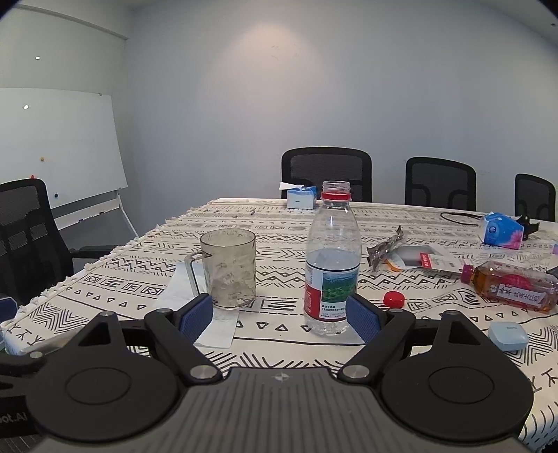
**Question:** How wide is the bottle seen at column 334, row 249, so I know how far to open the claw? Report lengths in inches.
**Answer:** Around 2.3 inches

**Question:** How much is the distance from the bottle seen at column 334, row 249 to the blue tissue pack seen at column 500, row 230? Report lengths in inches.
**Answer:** Around 24.5 inches

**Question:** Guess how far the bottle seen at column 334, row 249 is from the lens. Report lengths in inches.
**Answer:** Around 10.1 inches

